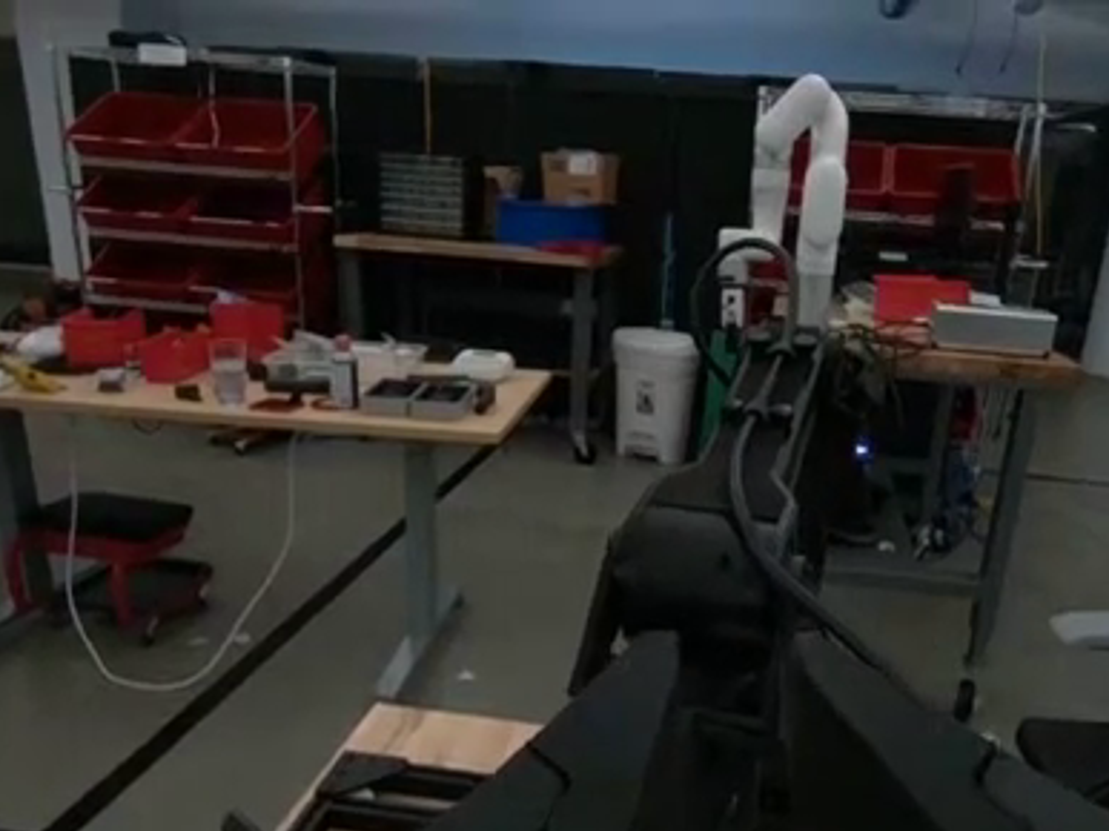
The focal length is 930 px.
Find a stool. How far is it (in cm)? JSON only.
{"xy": [116, 531], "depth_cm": 279.0}
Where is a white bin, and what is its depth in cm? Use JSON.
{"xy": [651, 394], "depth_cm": 475.2}
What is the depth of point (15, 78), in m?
5.388
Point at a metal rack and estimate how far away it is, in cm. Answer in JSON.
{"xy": [87, 173], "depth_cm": 478.3}
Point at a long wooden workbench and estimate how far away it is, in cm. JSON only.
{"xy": [173, 405], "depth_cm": 225.5}
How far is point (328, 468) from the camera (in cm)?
437.4
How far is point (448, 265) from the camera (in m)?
4.757
